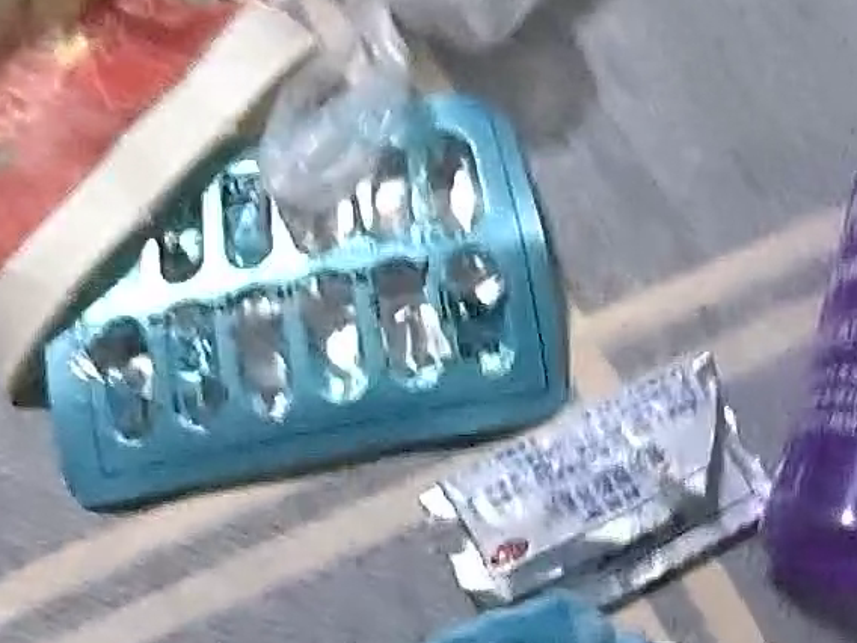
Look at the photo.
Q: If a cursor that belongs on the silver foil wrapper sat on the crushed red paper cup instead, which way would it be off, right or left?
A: Left
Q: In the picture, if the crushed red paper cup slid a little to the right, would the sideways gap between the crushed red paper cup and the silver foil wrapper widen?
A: No
